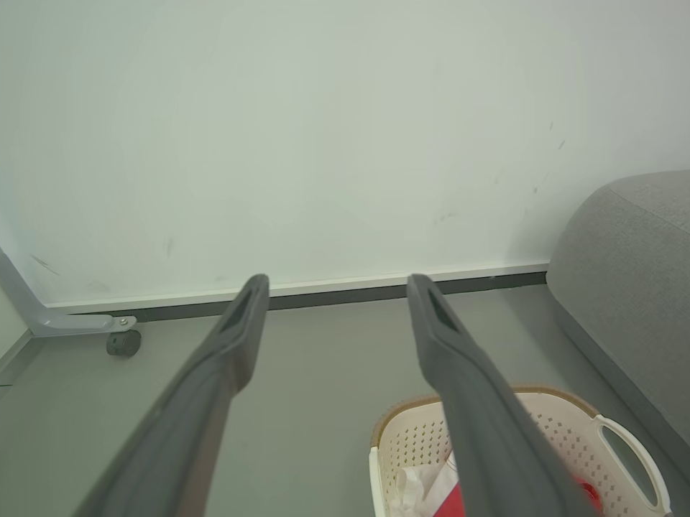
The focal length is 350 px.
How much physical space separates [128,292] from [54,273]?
0.149m

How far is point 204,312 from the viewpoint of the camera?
0.793 m

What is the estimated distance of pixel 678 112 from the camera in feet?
2.231

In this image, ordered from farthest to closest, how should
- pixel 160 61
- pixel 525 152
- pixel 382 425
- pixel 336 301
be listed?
pixel 336 301 → pixel 525 152 → pixel 160 61 → pixel 382 425

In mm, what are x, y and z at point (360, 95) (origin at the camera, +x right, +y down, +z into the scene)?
(28, -278, 606)

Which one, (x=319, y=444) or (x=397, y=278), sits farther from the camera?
(x=397, y=278)

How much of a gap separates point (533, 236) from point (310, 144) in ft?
1.764

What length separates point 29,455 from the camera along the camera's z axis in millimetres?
529

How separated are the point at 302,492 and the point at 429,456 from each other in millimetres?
194

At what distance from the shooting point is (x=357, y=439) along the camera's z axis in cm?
55.7

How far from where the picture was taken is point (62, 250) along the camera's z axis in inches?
26.82

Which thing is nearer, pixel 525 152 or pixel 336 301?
pixel 525 152

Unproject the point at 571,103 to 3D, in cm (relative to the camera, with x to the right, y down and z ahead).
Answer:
(41.9, -28.7, 65.1)

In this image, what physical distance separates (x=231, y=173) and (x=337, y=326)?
1.273 feet

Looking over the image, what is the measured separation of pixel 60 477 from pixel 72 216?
1.505 feet

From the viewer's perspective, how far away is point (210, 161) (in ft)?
2.071

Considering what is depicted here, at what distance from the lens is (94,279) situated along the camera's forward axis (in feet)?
2.373

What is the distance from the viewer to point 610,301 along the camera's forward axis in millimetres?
542

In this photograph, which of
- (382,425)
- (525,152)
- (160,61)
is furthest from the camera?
(525,152)

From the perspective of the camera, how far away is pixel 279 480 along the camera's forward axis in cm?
50.5

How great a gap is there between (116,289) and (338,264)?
1.619ft

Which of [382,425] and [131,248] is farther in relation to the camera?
[131,248]

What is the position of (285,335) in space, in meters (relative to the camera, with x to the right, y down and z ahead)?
(-0.128, 0.169, 0.754)
